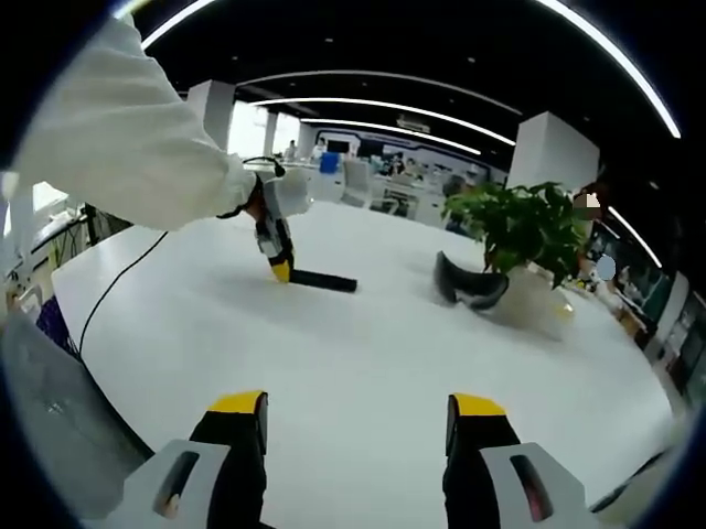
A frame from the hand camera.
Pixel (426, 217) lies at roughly 255 cm from the camera.
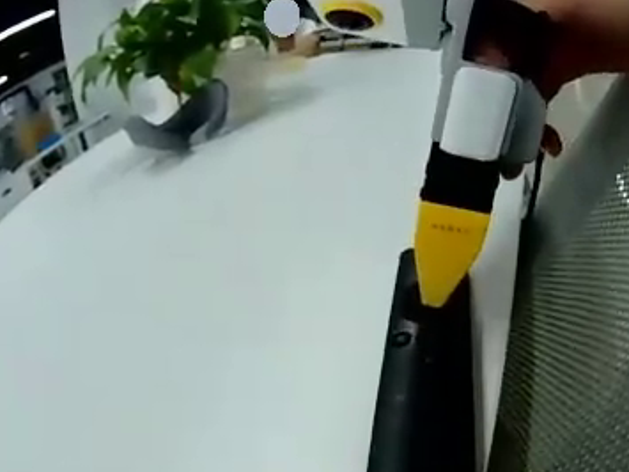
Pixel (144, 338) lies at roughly 22 cm from the camera.
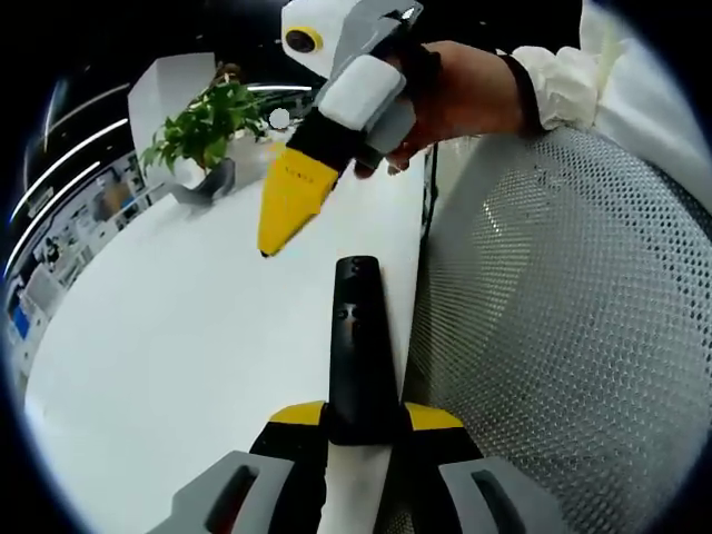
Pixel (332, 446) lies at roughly 11 cm from the camera.
